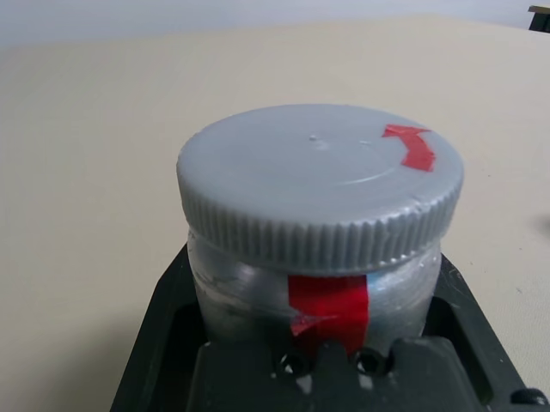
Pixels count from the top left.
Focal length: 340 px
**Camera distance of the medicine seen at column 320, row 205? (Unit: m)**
roughly 0.058m

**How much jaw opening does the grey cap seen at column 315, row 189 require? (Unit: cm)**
roughly 5.4cm

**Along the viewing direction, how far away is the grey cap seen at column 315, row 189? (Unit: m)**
roughly 0.062m

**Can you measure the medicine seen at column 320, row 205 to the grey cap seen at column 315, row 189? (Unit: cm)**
roughly 0.5cm

